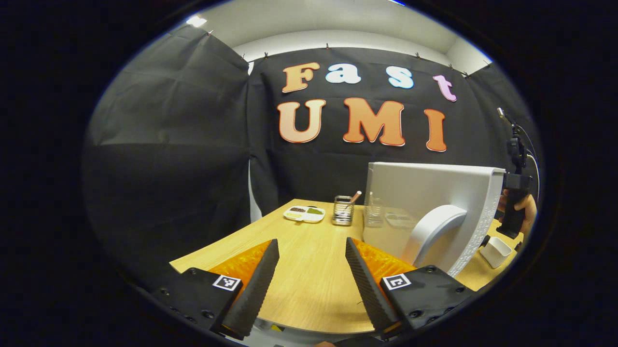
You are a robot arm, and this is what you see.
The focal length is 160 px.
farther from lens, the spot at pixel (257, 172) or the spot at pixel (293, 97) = The spot at pixel (257, 172).
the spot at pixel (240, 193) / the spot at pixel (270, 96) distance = 80.6 centimetres.
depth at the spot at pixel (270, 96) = 95.0 centimetres.
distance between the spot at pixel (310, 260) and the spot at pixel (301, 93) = 102.6 centimetres.
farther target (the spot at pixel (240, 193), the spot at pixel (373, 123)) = The spot at pixel (240, 193).
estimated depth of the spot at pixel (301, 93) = 88.8 centimetres.
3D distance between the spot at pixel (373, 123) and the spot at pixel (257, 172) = 85.6 centimetres.
